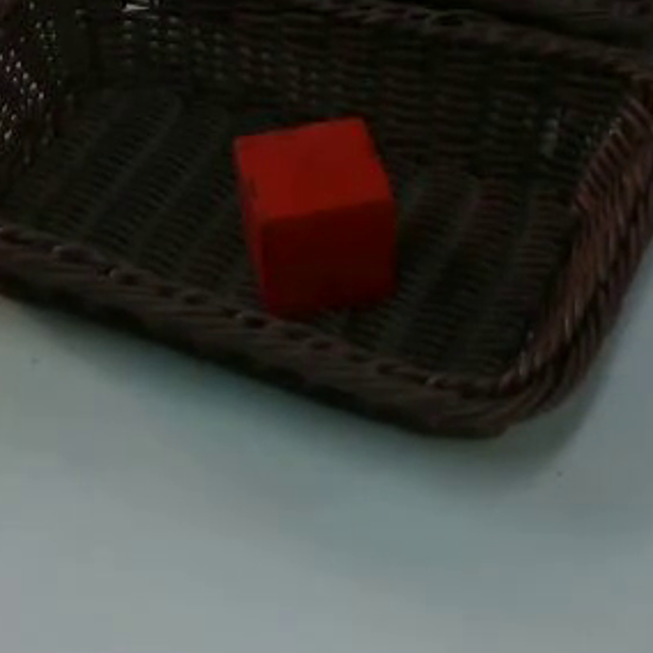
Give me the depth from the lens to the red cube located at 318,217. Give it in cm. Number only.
49.5
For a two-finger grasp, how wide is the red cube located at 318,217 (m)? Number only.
0.055
